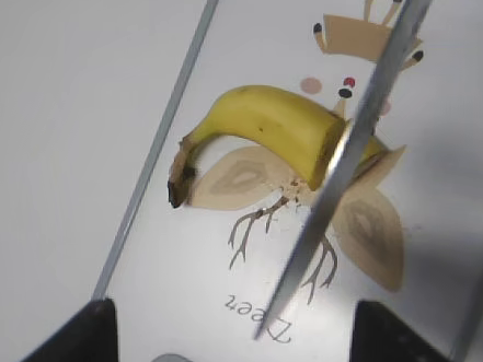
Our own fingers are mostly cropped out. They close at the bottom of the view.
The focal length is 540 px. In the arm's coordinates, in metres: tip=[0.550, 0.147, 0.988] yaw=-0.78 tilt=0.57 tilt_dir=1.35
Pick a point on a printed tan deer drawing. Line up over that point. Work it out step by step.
Printed tan deer drawing: at (366, 224)
Where the gripper would land: (341, 295)
Gap right in the image: about 0.015 m
Gap up in the image: about 0.042 m
Image right, in the arm's axes = (cos(yaw), sin(yaw)) = (cos(-0.78), sin(-0.78)) = (0.711, -0.703)
Image up, in the arm's axes = (-sin(yaw), cos(yaw)) = (0.703, 0.711)
Move = gap right * image right + gap up * image up = 0.015 * (0.711, -0.703) + 0.042 * (0.703, 0.711) = (0.040, 0.019) m
Goal = tip + move = (0.550, 0.147) + (0.040, 0.019) = (0.590, 0.166) m
Length of the move = sqrt(0.040^2 + 0.019^2) = 0.044 m
Lined up before moving (within 0.02 m)? 0.044 >= 0.02, so no
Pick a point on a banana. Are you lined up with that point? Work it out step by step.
Banana: at (271, 116)
Where the gripper would land: (341, 295)
Gap right in the image: about -0.035 m
Gap up in the image: about 0.102 m
Image right, in the arm's axes = (cos(yaw), sin(yaw)) = (cos(-0.78), sin(-0.78)) = (0.711, -0.703)
Image up, in the arm's axes = (-sin(yaw), cos(yaw)) = (0.703, 0.711)
Move = gap right * image right + gap up * image up = -0.035 * (0.711, -0.703) + 0.102 * (0.703, 0.711) = (0.047, 0.097) m
Goal = tip + move = (0.550, 0.147) + (0.047, 0.097) = (0.597, 0.244) m
Length of the move = sqrt(0.047^2 + 0.097^2) = 0.108 m
Lined up (within 0.02 m)? 0.108 >= 0.02, so no
